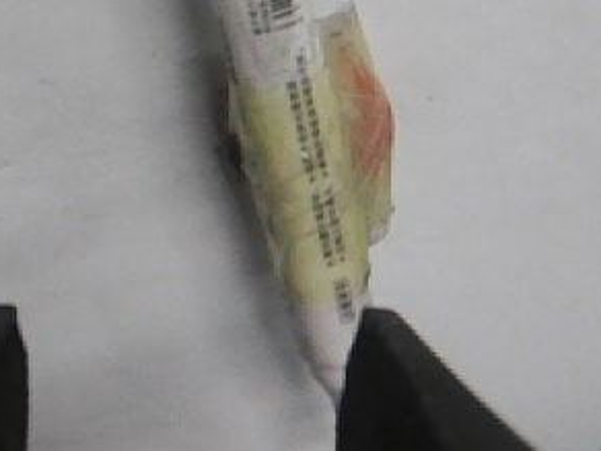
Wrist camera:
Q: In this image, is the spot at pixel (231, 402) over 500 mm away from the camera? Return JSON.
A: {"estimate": false}
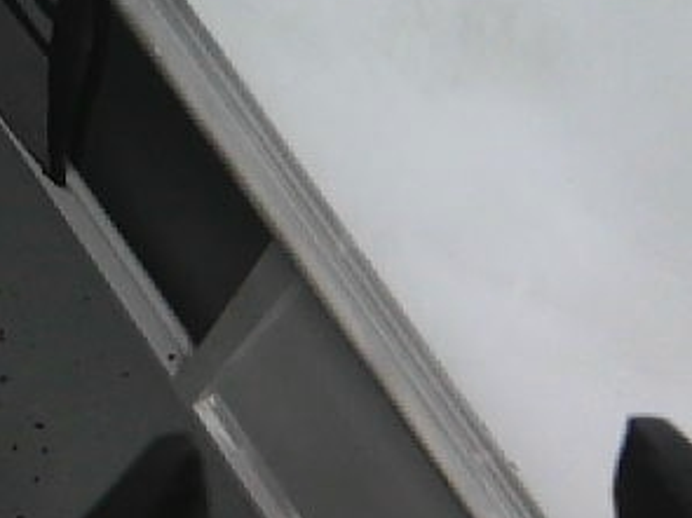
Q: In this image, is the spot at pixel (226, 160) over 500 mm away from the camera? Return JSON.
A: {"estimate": false}
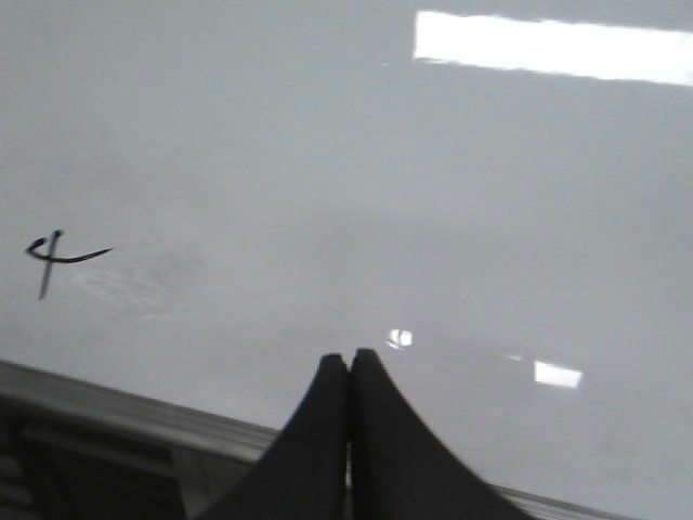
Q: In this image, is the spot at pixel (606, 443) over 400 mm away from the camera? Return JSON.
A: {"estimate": false}
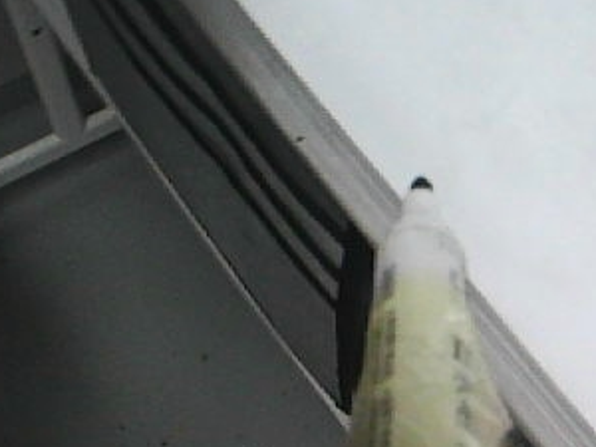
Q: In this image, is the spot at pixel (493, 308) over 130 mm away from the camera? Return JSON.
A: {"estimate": true}
